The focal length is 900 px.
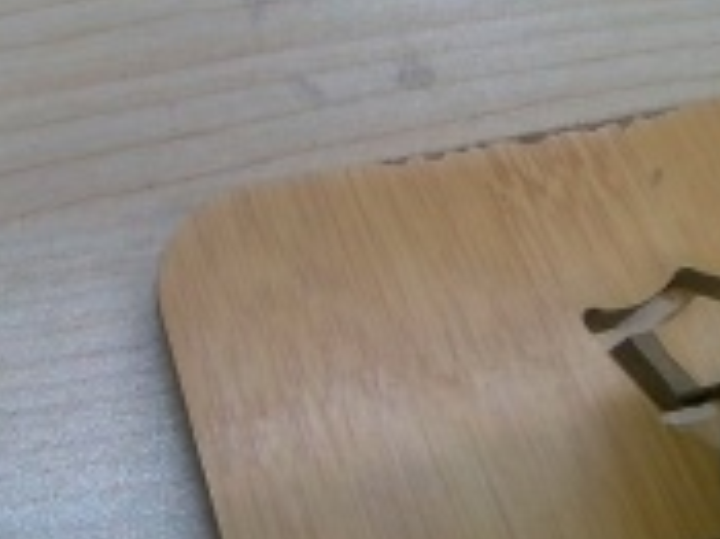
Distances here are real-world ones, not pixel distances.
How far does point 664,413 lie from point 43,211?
0.253ft

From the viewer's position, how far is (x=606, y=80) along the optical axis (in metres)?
0.141

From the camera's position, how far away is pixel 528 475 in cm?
10.0

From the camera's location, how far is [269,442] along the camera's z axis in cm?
9.5

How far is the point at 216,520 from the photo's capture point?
0.090 metres

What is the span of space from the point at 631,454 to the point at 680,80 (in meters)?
0.066

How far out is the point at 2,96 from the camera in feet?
0.375

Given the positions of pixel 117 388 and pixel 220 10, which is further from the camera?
pixel 220 10

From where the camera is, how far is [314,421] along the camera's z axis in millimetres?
97

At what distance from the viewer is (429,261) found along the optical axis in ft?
0.358

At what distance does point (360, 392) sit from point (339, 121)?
0.141ft

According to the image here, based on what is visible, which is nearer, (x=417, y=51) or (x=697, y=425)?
(x=697, y=425)

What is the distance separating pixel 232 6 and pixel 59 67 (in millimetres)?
28

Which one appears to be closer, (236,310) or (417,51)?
(236,310)

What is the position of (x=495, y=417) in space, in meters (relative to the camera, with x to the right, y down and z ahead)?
(0.014, 0.016, 0.102)

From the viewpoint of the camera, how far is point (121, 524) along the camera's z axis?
0.308 feet

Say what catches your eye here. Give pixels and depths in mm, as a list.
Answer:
- coaster [483, 376]: 104 mm

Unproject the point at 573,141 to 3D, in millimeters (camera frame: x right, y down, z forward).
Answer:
(27, -17, 123)
